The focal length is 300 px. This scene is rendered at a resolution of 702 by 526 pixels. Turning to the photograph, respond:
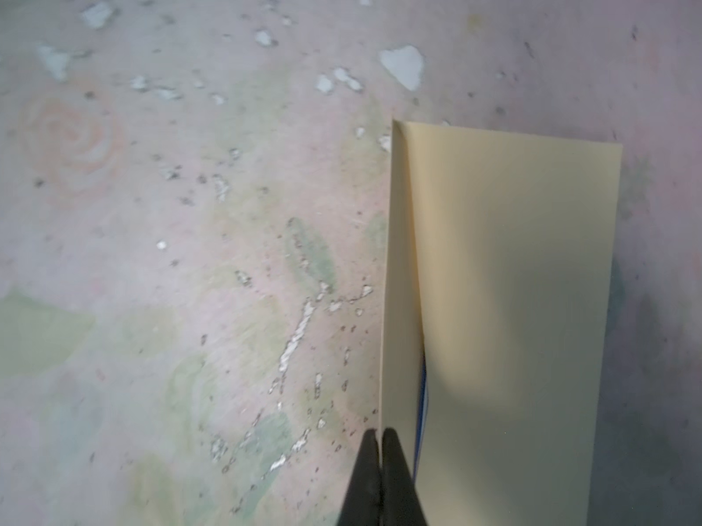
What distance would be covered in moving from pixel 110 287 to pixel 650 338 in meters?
0.263

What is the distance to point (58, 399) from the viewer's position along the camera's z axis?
13.1 centimetres

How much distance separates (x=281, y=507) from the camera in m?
0.136

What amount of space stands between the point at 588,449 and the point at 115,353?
23.0 cm

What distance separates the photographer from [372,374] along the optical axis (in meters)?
0.138

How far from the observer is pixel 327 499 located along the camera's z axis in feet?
0.449

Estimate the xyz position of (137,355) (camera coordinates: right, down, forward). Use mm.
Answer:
(-90, 37, 133)

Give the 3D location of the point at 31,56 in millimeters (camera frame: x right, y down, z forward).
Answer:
(-123, -75, 131)

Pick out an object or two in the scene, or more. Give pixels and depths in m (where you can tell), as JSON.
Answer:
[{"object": "yellow-tan envelope", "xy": [518, 296]}, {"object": "letter", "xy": [422, 400], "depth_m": 0.137}]

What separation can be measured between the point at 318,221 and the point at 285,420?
0.086m

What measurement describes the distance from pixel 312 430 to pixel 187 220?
0.338 feet

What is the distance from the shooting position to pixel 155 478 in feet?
0.437

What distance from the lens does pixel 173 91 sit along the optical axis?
0.439 ft

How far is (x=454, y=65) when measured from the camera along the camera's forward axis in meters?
0.140

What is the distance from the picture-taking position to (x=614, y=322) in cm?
14.4
